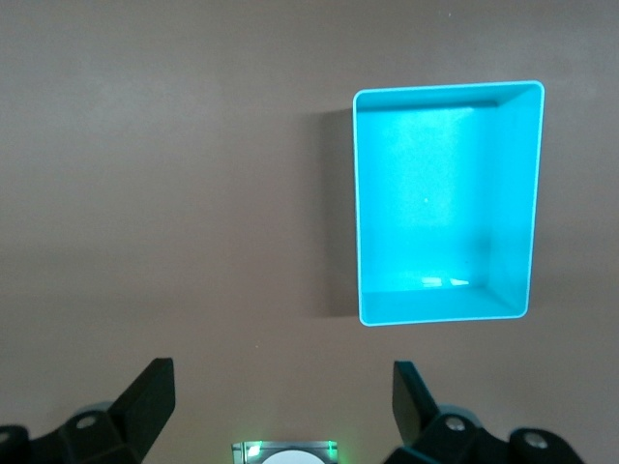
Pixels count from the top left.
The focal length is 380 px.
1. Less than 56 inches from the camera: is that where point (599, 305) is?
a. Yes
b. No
a. Yes
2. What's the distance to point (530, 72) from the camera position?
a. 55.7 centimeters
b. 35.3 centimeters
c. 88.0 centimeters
a. 55.7 centimeters
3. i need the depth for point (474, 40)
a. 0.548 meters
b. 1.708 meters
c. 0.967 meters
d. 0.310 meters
a. 0.548 meters
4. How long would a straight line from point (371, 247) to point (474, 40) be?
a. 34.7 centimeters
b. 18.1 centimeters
a. 34.7 centimeters
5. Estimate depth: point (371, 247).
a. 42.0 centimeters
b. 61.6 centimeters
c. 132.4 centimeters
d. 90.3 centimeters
b. 61.6 centimeters
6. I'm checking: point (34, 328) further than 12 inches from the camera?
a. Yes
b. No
a. Yes
